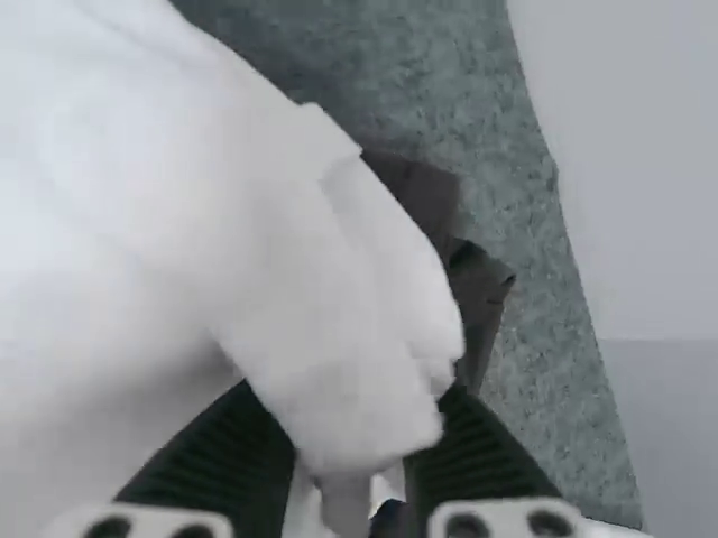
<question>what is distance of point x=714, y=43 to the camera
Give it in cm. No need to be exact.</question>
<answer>Its depth is about 27 cm.</answer>
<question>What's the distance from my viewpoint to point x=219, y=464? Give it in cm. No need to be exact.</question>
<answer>Point x=219, y=464 sits about 9 cm away.</answer>
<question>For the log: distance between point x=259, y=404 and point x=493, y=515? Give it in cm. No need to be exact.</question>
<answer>Just about 5 cm.</answer>
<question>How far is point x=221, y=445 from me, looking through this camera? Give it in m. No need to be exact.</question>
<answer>The camera is 0.09 m from point x=221, y=445.</answer>
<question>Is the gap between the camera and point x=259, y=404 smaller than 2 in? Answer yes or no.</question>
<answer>no</answer>
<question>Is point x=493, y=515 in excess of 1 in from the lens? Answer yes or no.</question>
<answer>yes</answer>
